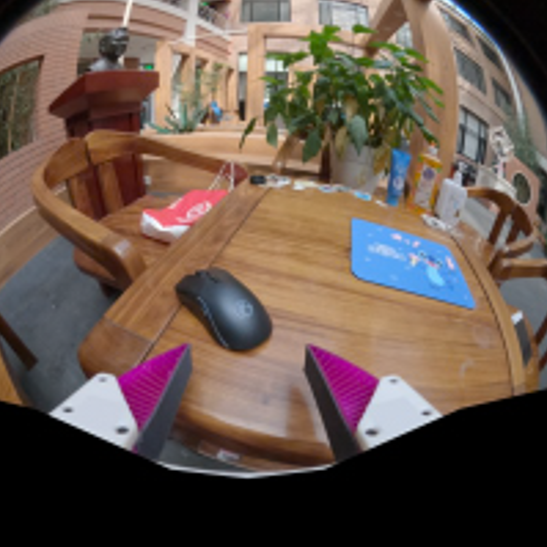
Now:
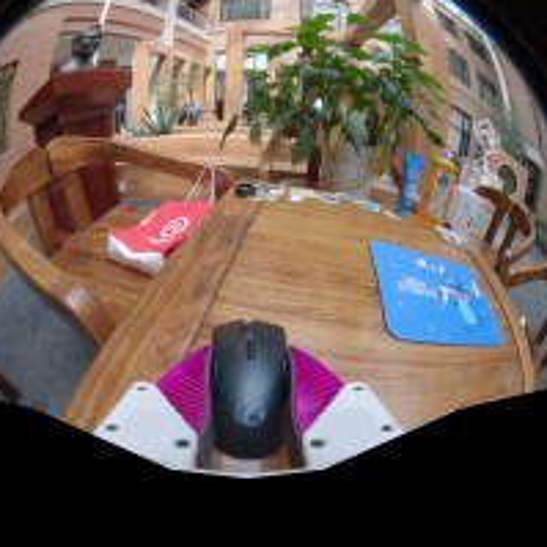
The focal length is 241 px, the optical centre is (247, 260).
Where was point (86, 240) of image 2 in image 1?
[118, 221]
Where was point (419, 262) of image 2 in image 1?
[394, 236]
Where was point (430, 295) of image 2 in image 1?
[398, 258]
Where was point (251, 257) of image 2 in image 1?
[256, 222]
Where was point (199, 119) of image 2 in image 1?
[221, 119]
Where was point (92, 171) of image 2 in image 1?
[121, 163]
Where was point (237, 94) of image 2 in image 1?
[259, 95]
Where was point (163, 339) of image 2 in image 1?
[190, 264]
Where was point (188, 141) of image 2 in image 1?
[210, 139]
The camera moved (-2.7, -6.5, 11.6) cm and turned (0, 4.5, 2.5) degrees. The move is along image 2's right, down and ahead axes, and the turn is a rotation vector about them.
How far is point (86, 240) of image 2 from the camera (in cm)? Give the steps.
In image 1: (118, 221)
Lens distortion: too large to triangulate
Depth ≈ 67.0 cm
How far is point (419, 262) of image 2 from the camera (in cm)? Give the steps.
In image 1: (394, 236)
Lens distortion: too large to triangulate
Depth ≈ 33.3 cm
